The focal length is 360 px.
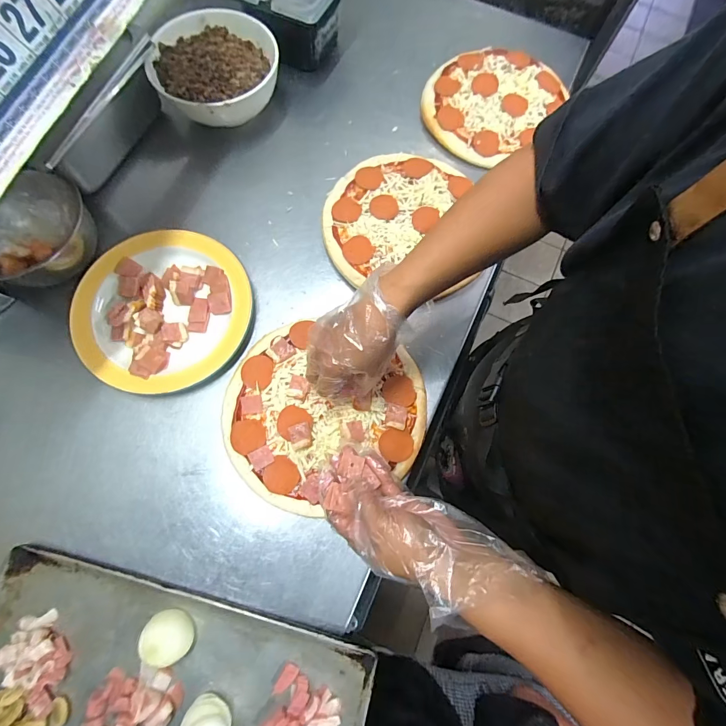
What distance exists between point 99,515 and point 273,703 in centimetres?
30.3

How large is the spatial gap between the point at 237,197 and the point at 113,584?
559mm

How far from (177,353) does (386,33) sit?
717mm

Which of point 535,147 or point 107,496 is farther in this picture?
point 107,496

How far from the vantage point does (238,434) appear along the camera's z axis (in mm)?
470

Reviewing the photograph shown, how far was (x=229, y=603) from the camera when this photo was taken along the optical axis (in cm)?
43.5

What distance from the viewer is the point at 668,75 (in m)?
0.237

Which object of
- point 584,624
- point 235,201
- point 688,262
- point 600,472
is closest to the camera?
point 688,262

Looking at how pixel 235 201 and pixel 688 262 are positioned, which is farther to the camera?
pixel 235 201

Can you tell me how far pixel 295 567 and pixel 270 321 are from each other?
328mm

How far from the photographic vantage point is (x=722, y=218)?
177 millimetres

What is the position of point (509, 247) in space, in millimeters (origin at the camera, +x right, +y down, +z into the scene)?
(147, -116, 368)

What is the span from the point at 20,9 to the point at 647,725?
73.1cm

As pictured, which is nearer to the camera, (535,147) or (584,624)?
(584,624)

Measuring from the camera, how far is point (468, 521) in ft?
1.119

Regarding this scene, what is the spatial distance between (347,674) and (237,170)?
721 mm

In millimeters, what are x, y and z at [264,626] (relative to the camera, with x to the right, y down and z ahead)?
(-114, 308, 425)

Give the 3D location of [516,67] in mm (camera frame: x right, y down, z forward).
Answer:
(276, -532, 656)

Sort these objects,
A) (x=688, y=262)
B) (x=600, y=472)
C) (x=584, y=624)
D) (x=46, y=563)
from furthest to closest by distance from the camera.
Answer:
1. (x=46, y=563)
2. (x=584, y=624)
3. (x=600, y=472)
4. (x=688, y=262)

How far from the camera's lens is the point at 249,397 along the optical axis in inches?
18.91

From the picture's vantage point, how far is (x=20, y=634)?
1.376 ft

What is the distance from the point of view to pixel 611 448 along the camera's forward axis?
0.723 ft

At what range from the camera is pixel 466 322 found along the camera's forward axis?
542mm
